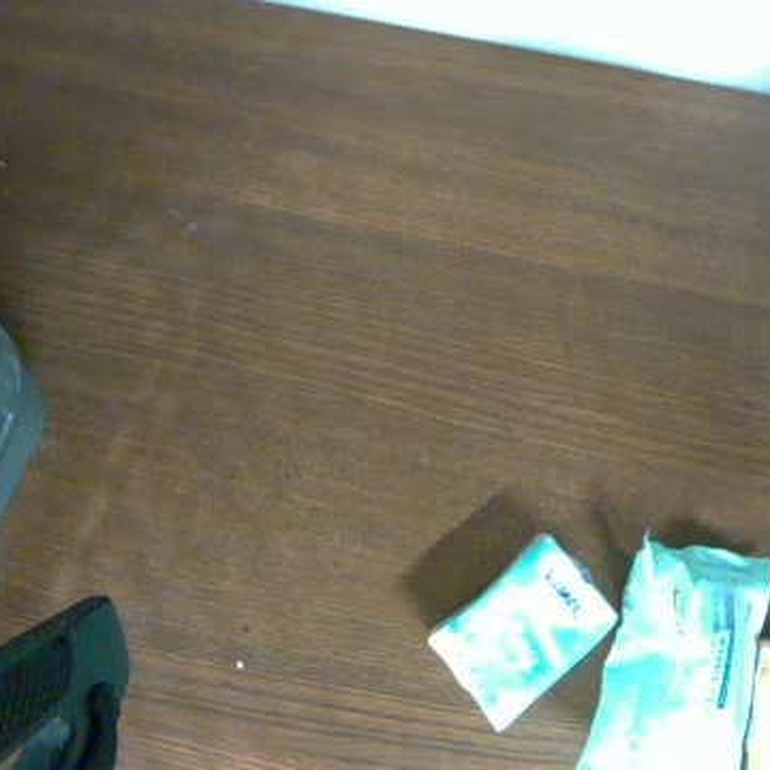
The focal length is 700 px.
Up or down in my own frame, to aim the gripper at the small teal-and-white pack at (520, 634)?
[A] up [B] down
[B] down
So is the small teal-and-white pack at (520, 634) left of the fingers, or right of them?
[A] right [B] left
[A] right
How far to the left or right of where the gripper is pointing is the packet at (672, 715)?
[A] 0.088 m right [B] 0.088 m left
[A] 0.088 m right
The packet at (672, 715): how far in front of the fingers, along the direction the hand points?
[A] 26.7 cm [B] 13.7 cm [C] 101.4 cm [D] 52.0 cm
[B] 13.7 cm
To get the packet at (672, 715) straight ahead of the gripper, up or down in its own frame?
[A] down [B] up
[A] down
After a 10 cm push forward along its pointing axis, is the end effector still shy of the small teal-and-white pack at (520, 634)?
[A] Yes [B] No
[A] Yes
